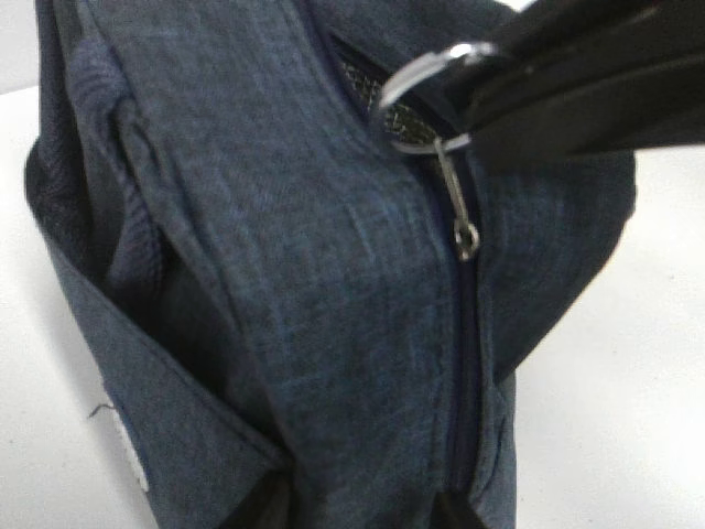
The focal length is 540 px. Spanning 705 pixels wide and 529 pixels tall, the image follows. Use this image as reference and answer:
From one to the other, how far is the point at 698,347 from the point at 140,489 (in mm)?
292

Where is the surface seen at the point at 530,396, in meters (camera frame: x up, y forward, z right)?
(-0.076, 0.276, 0.090)

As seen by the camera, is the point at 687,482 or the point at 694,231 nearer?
the point at 687,482

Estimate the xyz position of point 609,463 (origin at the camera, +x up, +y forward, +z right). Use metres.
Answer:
(-0.102, 0.257, 0.121)

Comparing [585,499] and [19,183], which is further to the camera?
[19,183]

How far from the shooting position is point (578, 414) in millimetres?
271

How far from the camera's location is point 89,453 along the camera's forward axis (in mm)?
245

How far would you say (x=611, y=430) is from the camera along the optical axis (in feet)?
0.88

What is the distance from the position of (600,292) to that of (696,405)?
7.4 cm

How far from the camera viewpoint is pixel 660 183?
38.1 centimetres

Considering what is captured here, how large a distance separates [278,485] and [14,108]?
391mm

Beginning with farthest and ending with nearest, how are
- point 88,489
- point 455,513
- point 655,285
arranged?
point 655,285, point 88,489, point 455,513

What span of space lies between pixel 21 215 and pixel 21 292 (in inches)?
2.33

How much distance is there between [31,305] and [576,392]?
290 mm

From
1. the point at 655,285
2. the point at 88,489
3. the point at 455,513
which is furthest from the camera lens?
the point at 655,285

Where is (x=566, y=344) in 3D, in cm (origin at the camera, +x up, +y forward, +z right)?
(-5.3, 29.6, 11.6)

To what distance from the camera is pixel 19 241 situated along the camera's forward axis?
319 millimetres

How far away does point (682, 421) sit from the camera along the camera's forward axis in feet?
0.89

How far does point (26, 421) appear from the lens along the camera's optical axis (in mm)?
254

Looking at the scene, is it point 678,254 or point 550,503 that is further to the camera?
point 678,254

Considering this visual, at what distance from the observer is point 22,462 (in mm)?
242

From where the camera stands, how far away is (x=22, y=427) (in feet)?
0.83

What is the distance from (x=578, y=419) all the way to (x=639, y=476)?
0.113 ft
